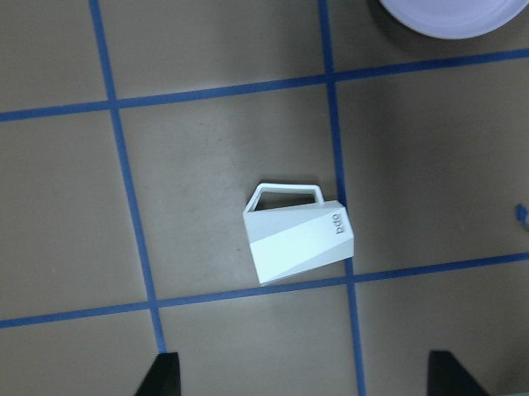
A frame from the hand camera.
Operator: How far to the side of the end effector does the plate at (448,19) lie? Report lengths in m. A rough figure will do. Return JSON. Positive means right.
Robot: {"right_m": 0.17}
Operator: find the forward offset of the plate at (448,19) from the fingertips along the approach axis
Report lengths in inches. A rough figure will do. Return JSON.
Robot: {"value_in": 12}
